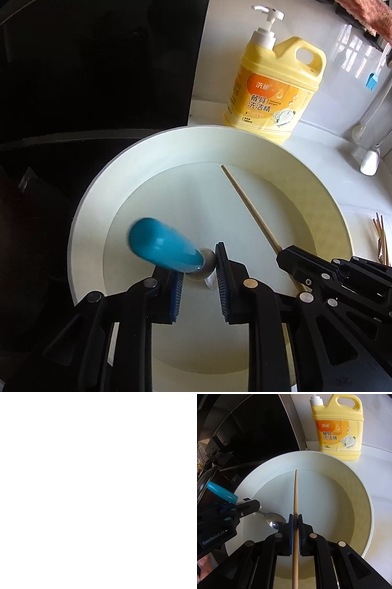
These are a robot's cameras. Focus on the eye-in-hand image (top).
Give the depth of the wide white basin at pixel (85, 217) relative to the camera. ~14.0 cm
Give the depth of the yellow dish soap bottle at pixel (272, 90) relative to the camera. ~22.5 cm
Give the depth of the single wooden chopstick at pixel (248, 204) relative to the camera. ~21.6 cm
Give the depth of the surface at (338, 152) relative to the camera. ~39.6 cm
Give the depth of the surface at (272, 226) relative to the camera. ~21.5 cm
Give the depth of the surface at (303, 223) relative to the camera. ~22.5 cm
